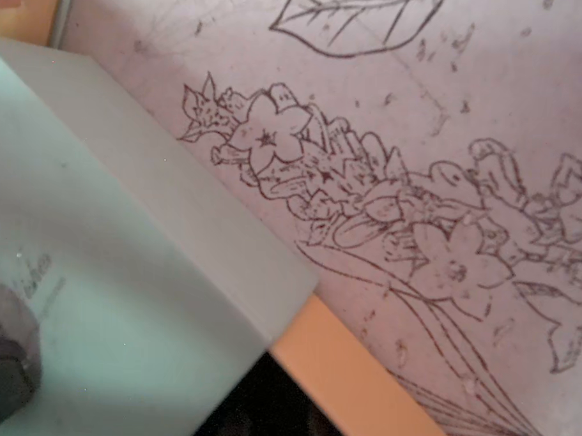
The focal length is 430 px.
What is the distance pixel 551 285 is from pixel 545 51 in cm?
4.6

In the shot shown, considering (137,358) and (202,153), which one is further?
(202,153)

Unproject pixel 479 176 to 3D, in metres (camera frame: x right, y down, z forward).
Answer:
(0.042, -0.009, 0.097)

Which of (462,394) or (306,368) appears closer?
(306,368)

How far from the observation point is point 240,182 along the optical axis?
0.115m

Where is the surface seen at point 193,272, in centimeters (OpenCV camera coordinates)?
(-1.9, 0.9, 8.2)

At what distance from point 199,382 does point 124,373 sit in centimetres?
1.8

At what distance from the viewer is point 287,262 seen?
0.352ft

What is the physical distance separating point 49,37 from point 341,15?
8.6 centimetres

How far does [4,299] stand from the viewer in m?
0.099

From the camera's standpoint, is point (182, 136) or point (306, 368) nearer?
point (306, 368)

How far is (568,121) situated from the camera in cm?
9.0

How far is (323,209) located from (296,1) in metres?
0.048

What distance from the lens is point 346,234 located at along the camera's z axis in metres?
0.109

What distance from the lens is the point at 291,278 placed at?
4.01 inches

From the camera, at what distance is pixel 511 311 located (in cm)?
10.0

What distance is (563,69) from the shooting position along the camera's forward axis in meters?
0.089

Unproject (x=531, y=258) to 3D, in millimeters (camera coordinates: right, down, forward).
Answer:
(52, 8, 97)

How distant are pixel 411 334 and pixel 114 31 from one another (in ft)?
0.364

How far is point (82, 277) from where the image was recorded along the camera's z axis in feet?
0.298

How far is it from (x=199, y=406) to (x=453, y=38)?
3.53 inches
